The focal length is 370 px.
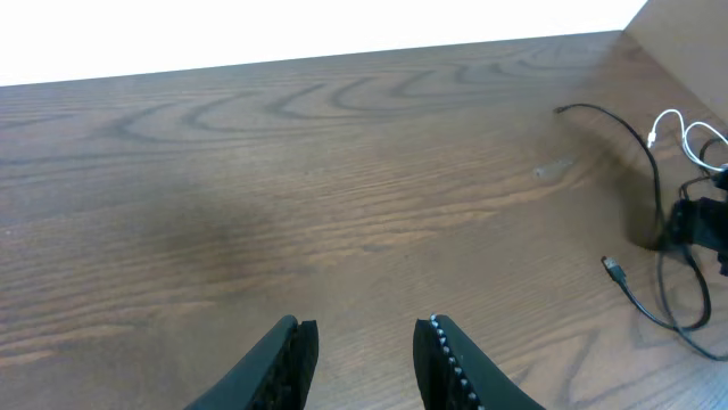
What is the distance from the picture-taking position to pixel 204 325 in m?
0.359

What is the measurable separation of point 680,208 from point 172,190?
2.103 feet

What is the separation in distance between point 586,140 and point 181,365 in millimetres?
679

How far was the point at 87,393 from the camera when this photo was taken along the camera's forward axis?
1.023 ft

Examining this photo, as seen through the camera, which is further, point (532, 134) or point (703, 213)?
point (532, 134)

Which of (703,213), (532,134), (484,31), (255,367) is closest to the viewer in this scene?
(255,367)

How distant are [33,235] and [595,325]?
24.96 inches

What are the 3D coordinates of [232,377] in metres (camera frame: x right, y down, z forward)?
(-0.023, 0.030, 0.063)

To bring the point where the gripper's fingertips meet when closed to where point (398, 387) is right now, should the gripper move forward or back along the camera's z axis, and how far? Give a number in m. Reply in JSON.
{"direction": "forward", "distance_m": 0.271}

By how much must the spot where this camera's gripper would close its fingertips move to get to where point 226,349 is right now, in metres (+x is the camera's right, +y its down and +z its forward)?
(-0.133, 0.104, 0.257)

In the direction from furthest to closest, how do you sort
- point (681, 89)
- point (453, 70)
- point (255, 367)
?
point (681, 89) → point (453, 70) → point (255, 367)

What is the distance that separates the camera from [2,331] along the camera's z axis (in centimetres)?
32.3

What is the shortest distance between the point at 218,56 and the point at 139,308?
0.368m

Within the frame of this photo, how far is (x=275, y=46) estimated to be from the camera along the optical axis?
1.846ft

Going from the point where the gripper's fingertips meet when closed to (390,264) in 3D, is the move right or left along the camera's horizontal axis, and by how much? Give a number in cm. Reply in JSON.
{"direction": "right", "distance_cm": 2.9}

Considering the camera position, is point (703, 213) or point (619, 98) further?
point (619, 98)

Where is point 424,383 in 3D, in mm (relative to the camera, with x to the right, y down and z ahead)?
(15, 46, 94)

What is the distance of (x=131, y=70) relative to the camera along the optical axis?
1.656ft

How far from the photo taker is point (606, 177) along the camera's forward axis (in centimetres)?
59.7

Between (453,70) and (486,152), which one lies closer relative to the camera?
(486,152)

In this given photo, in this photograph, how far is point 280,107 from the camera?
1.744 ft

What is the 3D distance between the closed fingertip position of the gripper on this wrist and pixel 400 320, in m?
0.323

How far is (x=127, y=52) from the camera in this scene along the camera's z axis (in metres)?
0.485

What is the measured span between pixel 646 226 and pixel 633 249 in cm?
6.4

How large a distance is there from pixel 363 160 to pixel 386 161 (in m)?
0.033

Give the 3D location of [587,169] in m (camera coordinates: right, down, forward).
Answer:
(0.359, -0.059, 0.597)

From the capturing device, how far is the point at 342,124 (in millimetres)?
537
